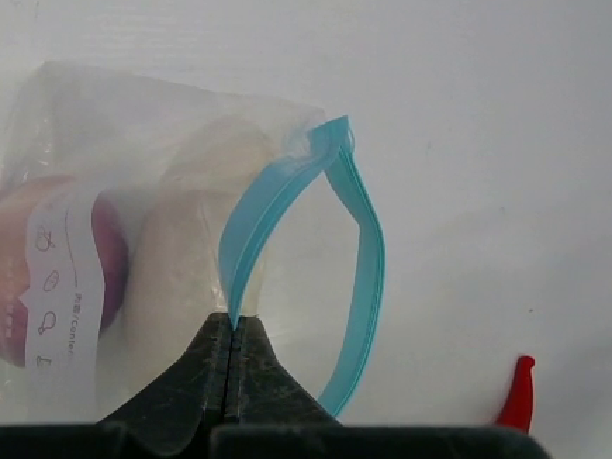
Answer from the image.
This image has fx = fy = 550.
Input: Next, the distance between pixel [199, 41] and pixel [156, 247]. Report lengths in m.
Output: 0.119 metres.
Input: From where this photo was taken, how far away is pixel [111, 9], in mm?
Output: 277 millimetres.
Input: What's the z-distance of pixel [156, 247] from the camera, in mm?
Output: 256 millimetres.
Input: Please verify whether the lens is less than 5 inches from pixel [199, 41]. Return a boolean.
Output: False
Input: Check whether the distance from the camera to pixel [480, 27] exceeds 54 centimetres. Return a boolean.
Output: False
